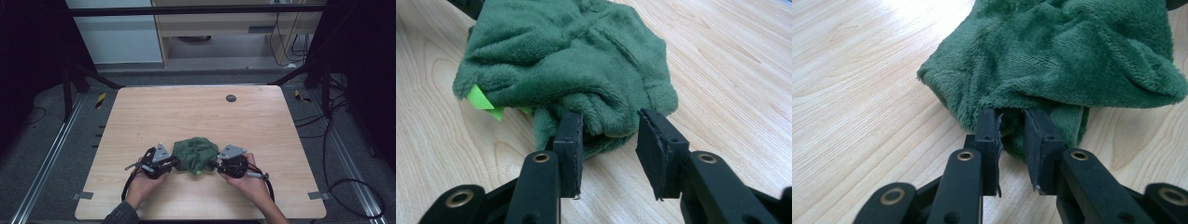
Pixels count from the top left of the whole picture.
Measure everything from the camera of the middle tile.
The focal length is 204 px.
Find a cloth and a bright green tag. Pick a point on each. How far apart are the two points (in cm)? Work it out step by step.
Cloth: pixel (574, 56), depth ≈ 12.0 cm
Bright green tag: pixel (482, 100), depth ≈ 11.2 cm
Difference in the image plane ≈ 5.7 cm
Depth difference = 12.0 - 11.2 = 0.8 cm
Distance = sqrt(difference in the image plane^2 + depth difference^2) = sqrt(5.7^2 + 0.8^2) = 5.8 cm
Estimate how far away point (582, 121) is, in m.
0.09
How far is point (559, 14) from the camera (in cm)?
13.8
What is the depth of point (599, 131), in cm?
10.4
